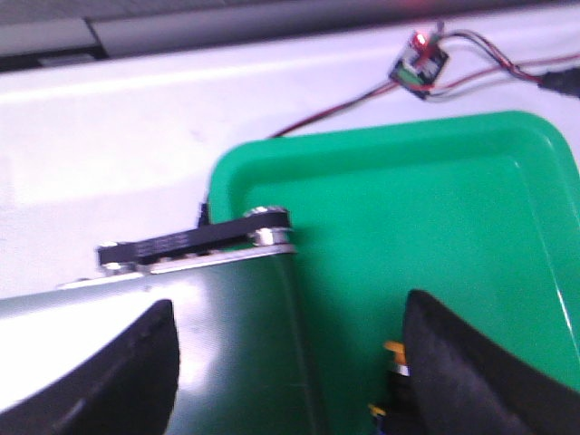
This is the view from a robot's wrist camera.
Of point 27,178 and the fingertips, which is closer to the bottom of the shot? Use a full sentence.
The fingertips are closer to the bottom edge than point 27,178.
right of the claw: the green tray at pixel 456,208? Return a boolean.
True
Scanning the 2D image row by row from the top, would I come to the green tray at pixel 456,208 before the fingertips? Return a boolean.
True.
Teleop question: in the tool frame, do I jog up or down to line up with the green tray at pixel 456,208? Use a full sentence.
For pointing at the green tray at pixel 456,208, the required vertical shift in the gripper frame is down.
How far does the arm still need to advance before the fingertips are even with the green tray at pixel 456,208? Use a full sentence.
The fingertips would draw level with the green tray at pixel 456,208 after a forward move of 8.3 inches.
